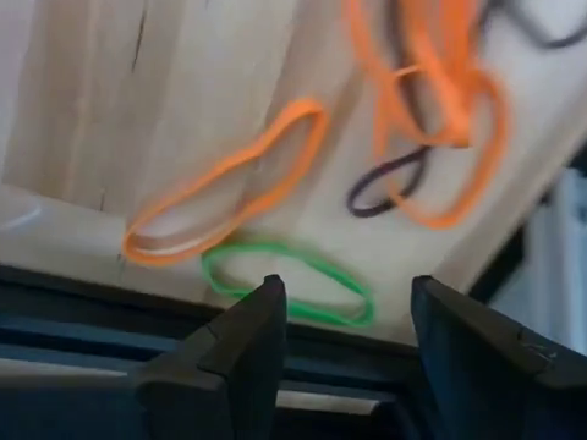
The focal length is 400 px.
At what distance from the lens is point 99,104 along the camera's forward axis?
119 mm

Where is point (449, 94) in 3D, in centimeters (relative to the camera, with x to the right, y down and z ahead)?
(5.1, -4.1, 12.6)

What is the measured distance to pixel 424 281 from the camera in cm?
10.0

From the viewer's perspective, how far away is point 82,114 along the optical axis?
12.0 cm

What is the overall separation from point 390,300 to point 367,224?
0.157ft

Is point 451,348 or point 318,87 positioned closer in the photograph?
point 451,348

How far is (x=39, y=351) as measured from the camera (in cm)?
14.2

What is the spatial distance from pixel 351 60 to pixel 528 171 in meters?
0.095

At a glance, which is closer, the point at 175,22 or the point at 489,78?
the point at 175,22

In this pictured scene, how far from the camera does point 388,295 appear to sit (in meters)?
0.186

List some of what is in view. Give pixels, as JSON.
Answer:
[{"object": "orange band", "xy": [228, 183]}]

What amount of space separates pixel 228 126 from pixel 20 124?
0.059 metres

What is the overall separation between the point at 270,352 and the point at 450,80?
0.340 ft

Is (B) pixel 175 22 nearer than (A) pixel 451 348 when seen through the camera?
No

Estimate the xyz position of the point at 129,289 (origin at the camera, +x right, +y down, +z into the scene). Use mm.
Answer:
(-63, 27, 156)

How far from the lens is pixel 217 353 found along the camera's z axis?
0.213 feet

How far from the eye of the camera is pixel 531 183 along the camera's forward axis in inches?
6.58

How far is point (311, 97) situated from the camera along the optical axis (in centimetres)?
12.9
